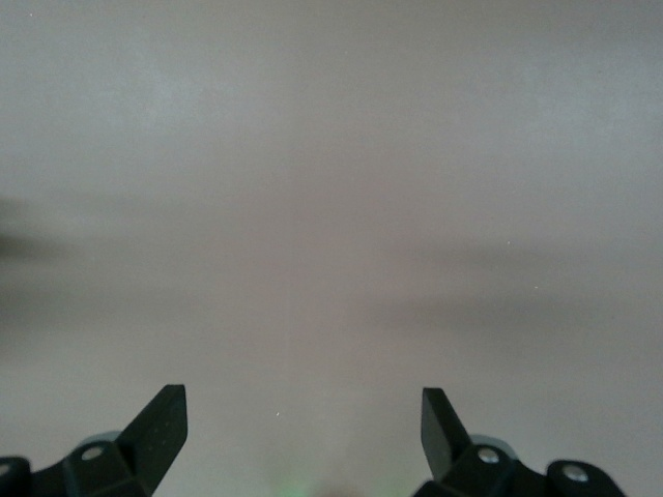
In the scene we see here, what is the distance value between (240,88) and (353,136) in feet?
0.51

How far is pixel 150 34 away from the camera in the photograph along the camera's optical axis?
49.1 cm

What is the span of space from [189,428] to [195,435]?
0.02m

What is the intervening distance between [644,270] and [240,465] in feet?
2.17

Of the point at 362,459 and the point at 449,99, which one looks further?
the point at 362,459

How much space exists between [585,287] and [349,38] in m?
0.46

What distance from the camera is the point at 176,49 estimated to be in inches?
19.50

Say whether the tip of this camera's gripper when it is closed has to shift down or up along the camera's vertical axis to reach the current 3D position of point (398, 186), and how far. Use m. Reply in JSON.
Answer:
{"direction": "up", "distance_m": 0.144}

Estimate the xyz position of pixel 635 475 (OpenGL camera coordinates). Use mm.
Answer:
(463, -347, -612)

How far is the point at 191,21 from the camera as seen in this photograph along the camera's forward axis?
48.8cm

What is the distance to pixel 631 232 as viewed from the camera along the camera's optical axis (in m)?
0.54

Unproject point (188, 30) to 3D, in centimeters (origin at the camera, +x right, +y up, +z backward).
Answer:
(-18.0, 27.1, -49.0)

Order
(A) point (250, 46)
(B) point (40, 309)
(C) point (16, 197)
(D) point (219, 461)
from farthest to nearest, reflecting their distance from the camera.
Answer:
1. (D) point (219, 461)
2. (B) point (40, 309)
3. (C) point (16, 197)
4. (A) point (250, 46)

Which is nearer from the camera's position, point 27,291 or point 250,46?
point 250,46

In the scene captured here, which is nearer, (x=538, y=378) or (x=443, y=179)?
(x=443, y=179)

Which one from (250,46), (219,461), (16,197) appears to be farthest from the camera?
(219,461)

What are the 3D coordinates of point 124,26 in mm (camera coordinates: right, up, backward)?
(-258, 276, -489)

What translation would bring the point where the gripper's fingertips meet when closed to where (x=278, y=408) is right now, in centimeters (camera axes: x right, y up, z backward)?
(-7.4, -17.9, -43.9)

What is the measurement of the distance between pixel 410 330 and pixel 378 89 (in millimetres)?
331

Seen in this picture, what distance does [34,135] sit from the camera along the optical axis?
0.52m

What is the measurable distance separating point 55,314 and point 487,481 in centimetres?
65.0

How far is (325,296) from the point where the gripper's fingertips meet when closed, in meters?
0.40

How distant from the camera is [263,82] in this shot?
0.50 metres

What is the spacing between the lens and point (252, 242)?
54.9cm

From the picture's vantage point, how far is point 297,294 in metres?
0.56

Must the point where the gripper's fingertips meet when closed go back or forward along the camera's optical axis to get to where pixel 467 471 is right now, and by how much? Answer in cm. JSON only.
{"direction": "back", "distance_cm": 6.5}

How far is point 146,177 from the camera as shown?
53.0 centimetres
